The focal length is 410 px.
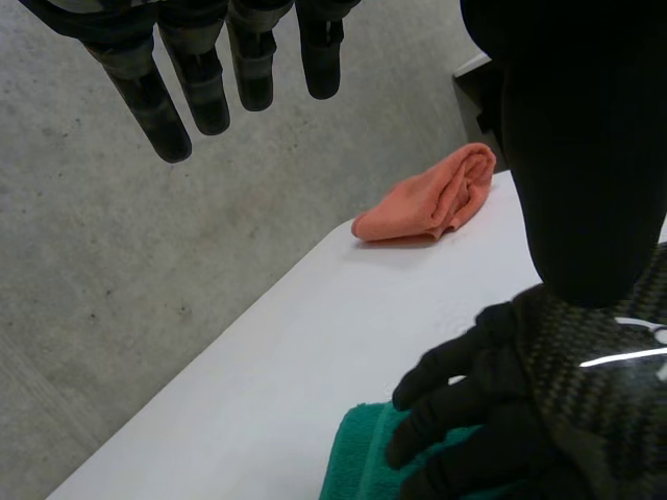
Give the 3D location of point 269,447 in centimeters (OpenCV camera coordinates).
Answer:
(-5.9, 17.7, 37.2)

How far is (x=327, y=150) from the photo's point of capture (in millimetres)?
1008

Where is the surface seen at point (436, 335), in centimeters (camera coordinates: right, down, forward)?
(9.9, 8.0, 39.7)

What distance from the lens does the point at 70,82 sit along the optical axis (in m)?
0.610

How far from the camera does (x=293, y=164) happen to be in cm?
91.6

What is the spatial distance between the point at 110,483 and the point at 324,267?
444 mm

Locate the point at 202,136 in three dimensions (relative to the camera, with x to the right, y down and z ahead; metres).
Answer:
(-0.246, -0.218, 0.760)

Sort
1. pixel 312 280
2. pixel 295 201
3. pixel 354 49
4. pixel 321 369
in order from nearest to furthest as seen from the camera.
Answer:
1. pixel 321 369
2. pixel 312 280
3. pixel 295 201
4. pixel 354 49

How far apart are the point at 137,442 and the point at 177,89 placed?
22.83 inches

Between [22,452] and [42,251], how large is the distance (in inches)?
10.02

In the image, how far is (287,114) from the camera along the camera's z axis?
0.927 meters

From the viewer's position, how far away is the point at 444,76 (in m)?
1.557

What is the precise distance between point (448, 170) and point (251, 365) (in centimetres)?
38.9

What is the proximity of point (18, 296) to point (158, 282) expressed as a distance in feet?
0.604

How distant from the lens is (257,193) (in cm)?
83.3

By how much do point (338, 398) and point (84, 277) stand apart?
42.5 centimetres

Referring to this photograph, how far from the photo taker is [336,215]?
3.257 ft

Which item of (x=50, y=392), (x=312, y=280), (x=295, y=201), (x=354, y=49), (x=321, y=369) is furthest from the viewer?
(x=354, y=49)

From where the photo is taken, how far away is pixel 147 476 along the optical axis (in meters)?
0.432

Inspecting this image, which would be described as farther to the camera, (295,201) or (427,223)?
(295,201)

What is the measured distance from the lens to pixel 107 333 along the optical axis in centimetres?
59.3

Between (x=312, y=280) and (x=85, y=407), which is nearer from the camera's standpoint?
(x=85, y=407)

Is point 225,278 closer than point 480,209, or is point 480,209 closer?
point 480,209
